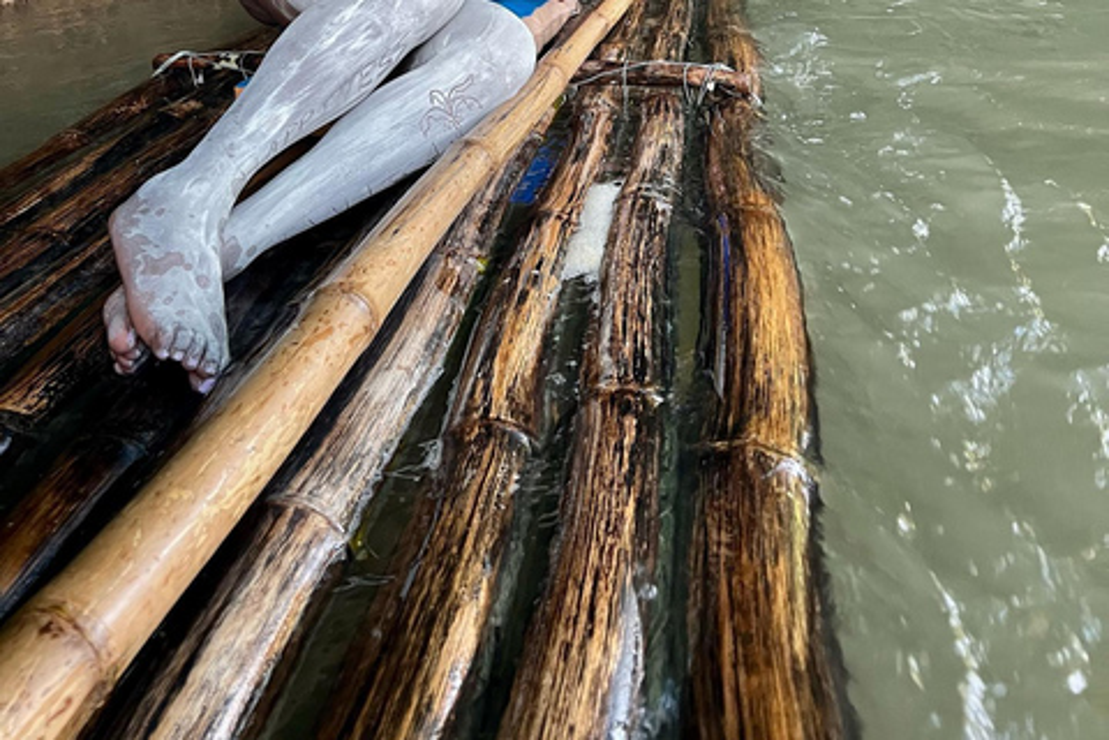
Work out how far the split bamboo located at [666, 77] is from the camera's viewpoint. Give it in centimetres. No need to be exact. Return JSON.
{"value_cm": 180}

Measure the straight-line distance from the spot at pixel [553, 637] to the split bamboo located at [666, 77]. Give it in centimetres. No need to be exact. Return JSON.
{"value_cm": 133}

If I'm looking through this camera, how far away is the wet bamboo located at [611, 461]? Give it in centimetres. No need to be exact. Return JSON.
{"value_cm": 95}

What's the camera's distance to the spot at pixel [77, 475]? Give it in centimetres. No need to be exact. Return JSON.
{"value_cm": 93}

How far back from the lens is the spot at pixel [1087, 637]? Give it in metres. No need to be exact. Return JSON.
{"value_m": 0.84}

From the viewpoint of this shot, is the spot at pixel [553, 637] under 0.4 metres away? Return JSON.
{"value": false}

